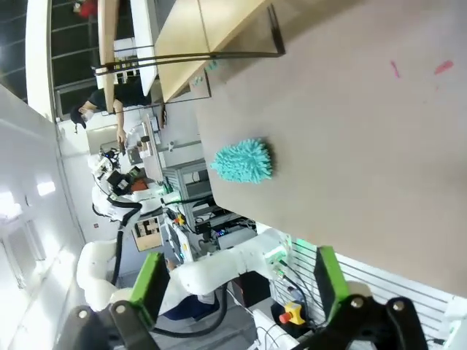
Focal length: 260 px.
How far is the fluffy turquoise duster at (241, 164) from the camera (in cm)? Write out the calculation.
Actual size ≈ 10.4 cm
Opposite edges: (234, 145), (247, 181)
Size in the image = sqrt((247 - 234)^2 + (181 - 145)^2) = 38 px
Distance from the camera = focal length * actual size / size in the image = 260 * 10.4 / 38 = 71.2 cm
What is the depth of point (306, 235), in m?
0.58
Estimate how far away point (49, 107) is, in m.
4.64
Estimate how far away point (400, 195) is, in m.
0.34
